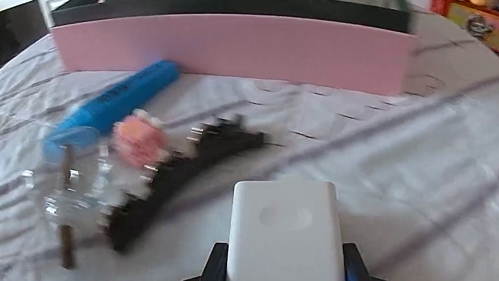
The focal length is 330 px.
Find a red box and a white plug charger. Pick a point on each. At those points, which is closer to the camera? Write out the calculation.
Red box: pixel (495, 28), depth: about 88.6 cm
White plug charger: pixel (284, 254), depth: about 10.0 cm
Comparison: 10.0 < 88.6
Closer to the camera: white plug charger
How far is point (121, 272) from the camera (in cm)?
11.6
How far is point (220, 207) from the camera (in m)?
0.140
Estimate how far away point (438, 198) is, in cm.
14.0
